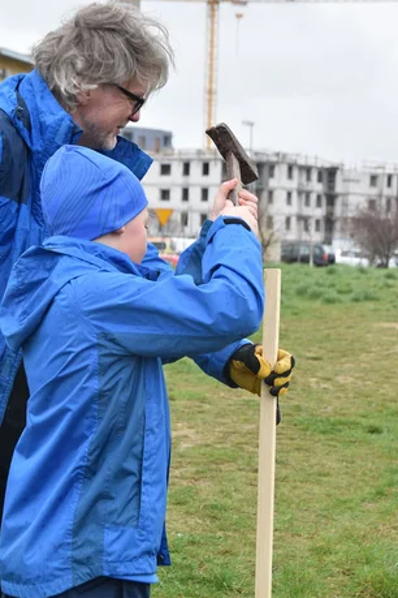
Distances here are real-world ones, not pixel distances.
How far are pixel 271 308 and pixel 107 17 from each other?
93cm

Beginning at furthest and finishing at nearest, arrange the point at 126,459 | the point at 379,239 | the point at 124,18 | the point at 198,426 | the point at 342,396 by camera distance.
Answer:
1. the point at 379,239
2. the point at 342,396
3. the point at 198,426
4. the point at 124,18
5. the point at 126,459

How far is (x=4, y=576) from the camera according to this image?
2591 mm

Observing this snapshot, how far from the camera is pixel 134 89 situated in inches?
122

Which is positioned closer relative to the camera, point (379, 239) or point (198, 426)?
point (198, 426)

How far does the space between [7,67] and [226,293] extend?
207 ft

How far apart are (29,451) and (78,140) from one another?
1.00m

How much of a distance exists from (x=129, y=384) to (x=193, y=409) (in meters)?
7.54

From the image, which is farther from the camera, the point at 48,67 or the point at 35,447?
the point at 48,67

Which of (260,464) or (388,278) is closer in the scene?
(260,464)

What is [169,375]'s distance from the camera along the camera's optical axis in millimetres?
11887

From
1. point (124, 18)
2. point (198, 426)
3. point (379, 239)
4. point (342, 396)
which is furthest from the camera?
point (379, 239)

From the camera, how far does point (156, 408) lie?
8.57 ft

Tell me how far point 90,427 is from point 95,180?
0.60 metres

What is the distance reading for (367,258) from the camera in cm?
6208

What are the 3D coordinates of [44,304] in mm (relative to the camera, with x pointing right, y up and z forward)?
(-368, -12, 2572)

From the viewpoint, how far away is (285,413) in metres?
9.98

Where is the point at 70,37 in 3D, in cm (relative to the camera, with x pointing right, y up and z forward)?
(-36, 74, 304)

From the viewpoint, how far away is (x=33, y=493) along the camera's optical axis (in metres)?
2.58

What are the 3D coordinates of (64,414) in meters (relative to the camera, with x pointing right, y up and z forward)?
(-0.32, -0.27, 2.53)

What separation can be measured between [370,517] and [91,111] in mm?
4009

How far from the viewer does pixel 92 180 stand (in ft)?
8.62

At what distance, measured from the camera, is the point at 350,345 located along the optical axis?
1423cm
